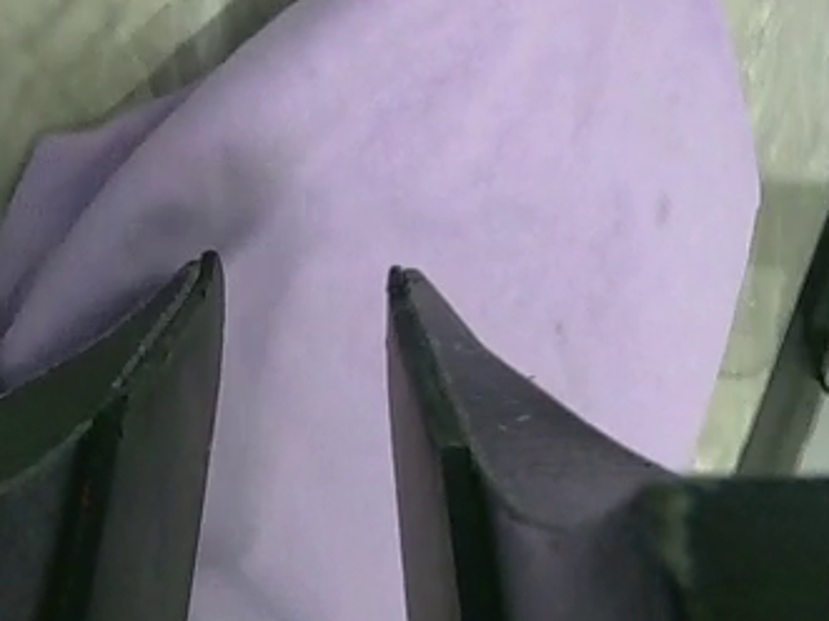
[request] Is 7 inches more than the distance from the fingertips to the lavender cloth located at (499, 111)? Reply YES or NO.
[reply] YES
